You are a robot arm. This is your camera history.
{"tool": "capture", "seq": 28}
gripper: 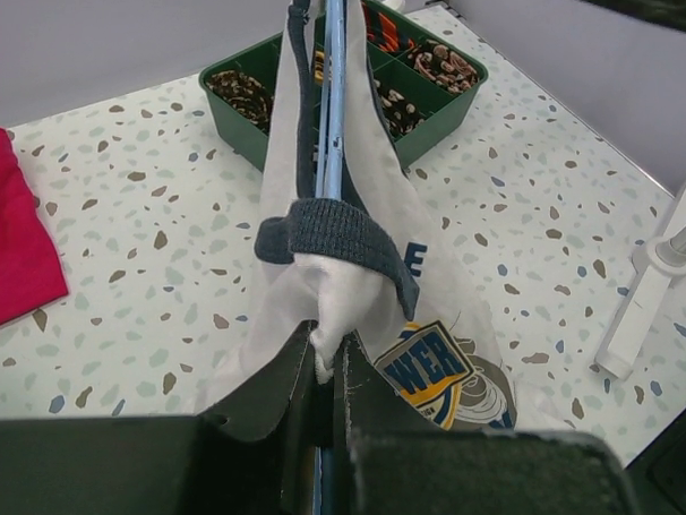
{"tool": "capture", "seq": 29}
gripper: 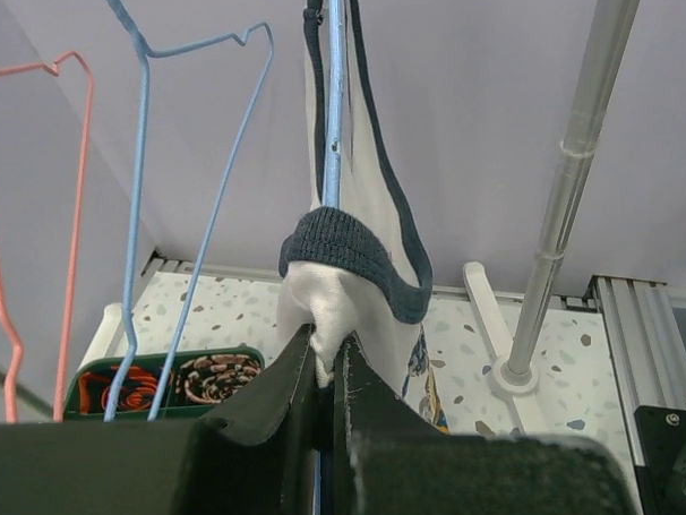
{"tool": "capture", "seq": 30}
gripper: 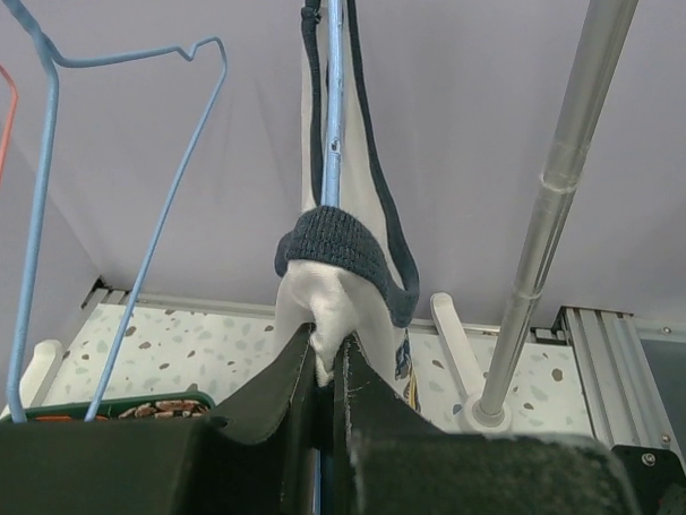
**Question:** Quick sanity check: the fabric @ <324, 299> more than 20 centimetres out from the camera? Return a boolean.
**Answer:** False

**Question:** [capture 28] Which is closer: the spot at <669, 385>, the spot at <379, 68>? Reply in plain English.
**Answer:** It's the spot at <669, 385>.

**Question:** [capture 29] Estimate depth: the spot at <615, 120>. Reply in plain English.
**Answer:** Looks like 46.2 centimetres.

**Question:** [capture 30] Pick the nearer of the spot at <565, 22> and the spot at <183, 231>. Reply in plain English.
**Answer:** the spot at <565, 22>

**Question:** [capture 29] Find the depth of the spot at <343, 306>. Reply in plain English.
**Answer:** Approximately 11.7 centimetres.

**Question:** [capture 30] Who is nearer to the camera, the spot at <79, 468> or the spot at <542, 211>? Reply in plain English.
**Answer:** The spot at <79, 468> is closer.

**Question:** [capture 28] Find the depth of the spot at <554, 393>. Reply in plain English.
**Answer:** Its depth is about 43.7 centimetres.

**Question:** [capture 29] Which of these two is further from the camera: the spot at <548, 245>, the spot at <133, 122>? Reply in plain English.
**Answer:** The spot at <133, 122> is farther.

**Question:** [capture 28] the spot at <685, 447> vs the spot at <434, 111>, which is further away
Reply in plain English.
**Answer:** Probably the spot at <434, 111>.

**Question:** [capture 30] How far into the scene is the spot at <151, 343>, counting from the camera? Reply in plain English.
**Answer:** It's roughly 63.4 centimetres from the lens.

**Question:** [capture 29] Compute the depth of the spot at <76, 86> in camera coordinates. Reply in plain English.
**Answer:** That's 58.5 centimetres.

